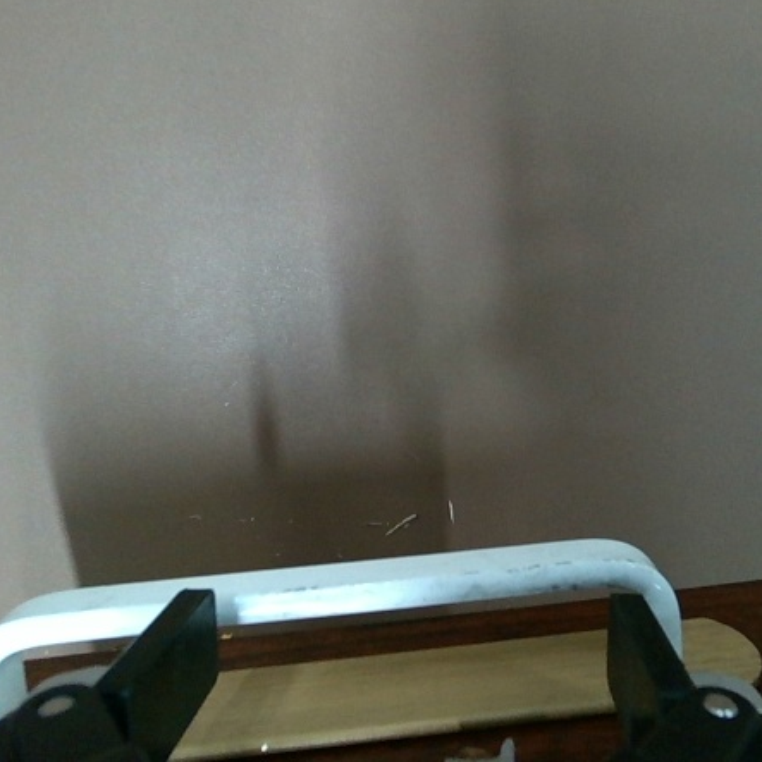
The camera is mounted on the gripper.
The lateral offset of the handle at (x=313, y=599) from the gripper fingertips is 2 centimetres left.
